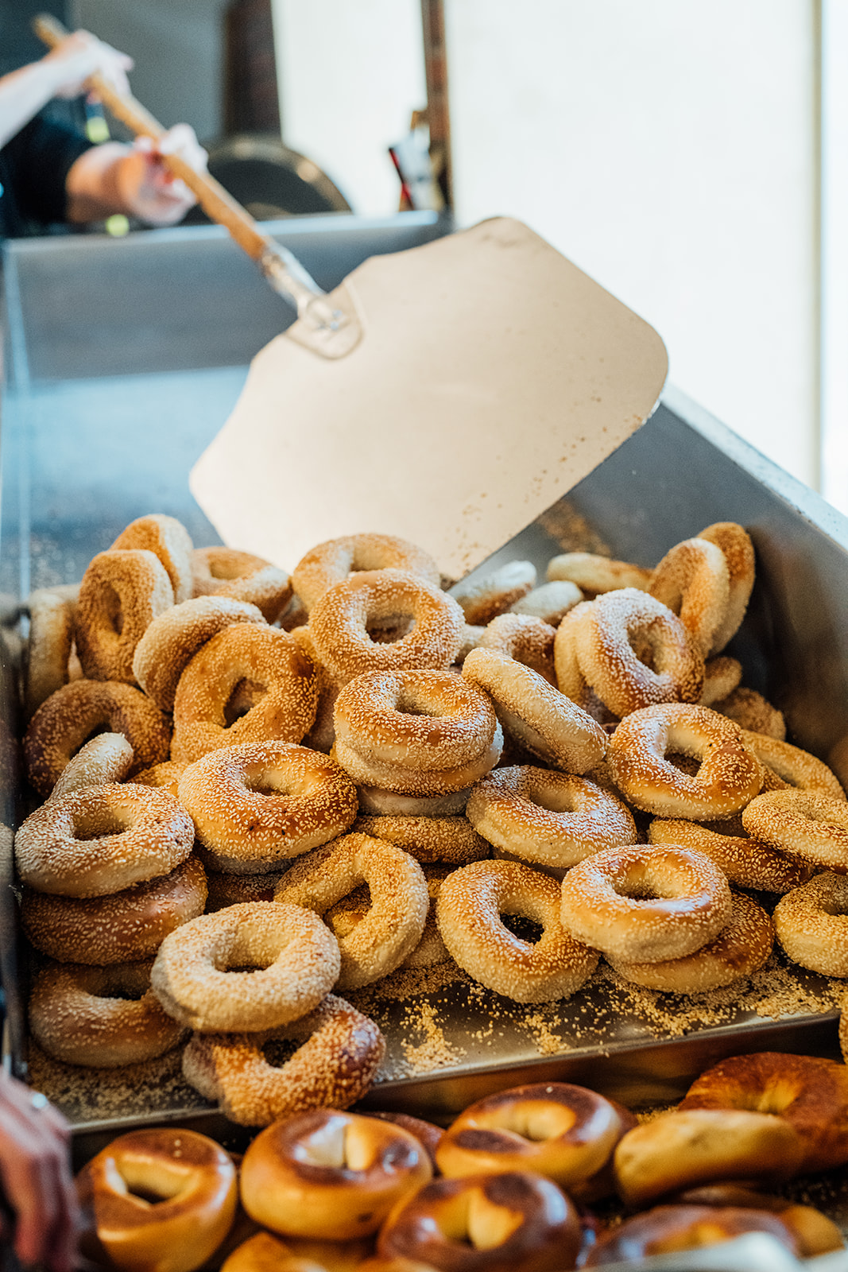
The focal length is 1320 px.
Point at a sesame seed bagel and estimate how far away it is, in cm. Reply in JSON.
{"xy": [295, 1080], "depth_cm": 74.7}
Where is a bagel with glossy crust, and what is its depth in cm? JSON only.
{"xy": [331, 1173], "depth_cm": 67.4}
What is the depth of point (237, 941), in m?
0.831
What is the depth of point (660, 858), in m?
0.873
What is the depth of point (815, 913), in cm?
86.0
